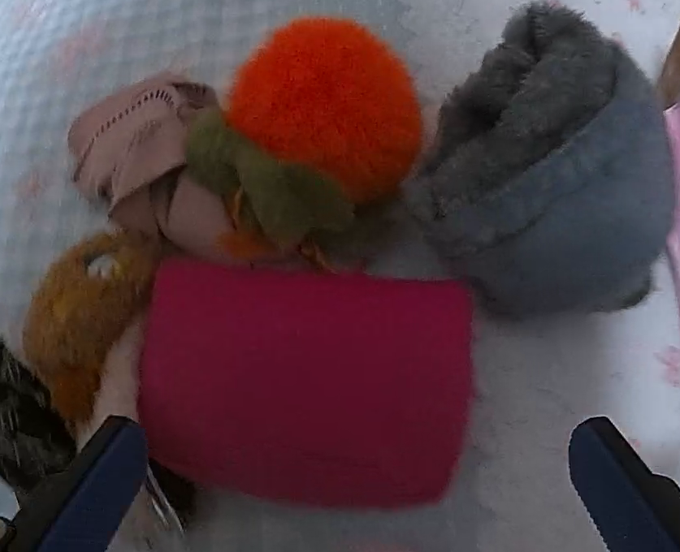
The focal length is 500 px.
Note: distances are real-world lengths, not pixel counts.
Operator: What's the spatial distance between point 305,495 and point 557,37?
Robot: 5.9 inches
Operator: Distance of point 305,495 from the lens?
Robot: Approximately 5.2 inches.
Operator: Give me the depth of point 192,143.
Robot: Roughly 6.7 inches from the viewpoint.
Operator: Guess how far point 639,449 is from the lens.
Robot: Maybe 5.7 inches.
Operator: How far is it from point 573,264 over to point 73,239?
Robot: I get 8.2 inches.
